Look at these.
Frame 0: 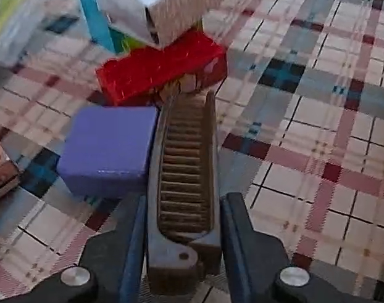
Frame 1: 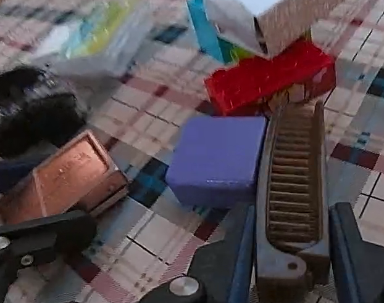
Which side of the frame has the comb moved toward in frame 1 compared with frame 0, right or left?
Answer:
right
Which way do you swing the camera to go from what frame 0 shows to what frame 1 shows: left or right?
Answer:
left
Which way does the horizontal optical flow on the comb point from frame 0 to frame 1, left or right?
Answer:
right
